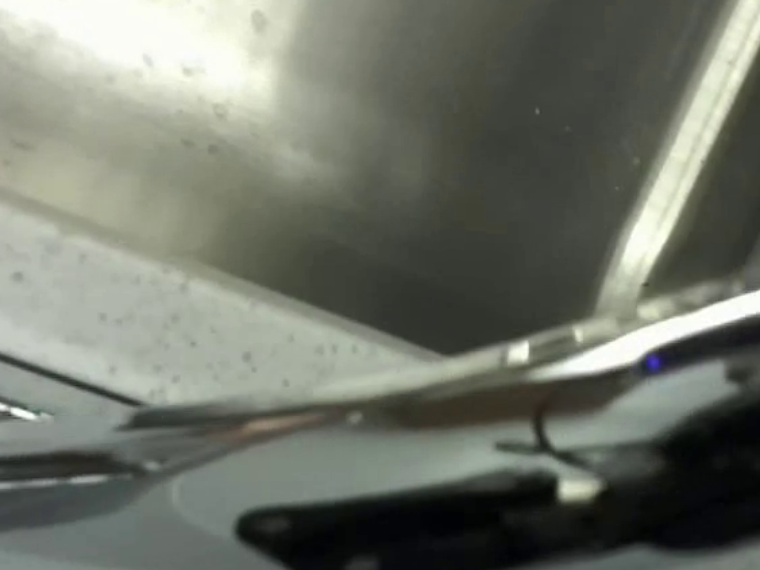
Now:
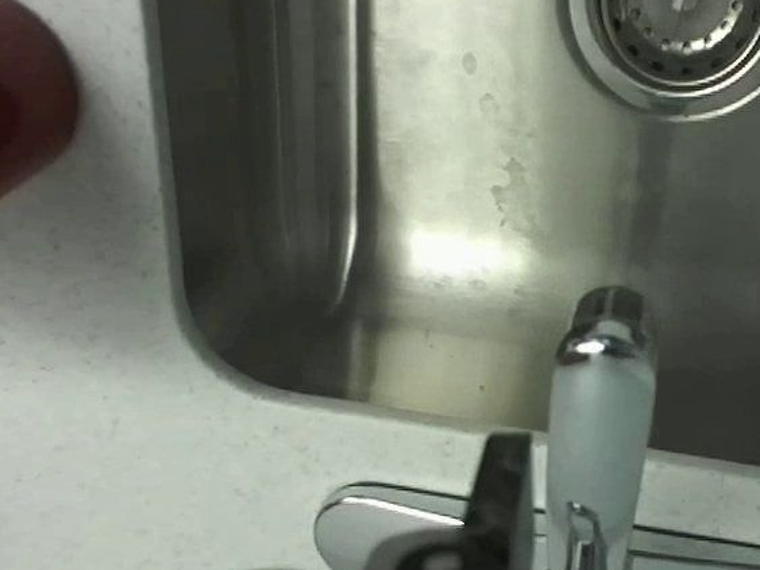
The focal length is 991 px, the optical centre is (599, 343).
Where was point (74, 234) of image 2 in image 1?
out of view
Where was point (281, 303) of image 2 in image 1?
out of view
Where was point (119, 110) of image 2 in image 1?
out of view
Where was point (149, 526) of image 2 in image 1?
out of view
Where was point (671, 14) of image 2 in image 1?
out of view
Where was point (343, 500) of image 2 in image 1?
out of view
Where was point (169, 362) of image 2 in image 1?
out of view
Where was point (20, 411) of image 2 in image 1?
out of view
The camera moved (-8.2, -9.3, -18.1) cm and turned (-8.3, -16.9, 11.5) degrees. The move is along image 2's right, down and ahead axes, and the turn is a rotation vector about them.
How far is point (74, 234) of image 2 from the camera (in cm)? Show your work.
Same point in image 1: out of view, so can't triangulate
Depth by eye ≈ 39.9 cm
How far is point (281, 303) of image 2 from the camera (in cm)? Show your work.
Same point in image 1: out of view, so can't triangulate
Depth by eye ≈ 50.2 cm
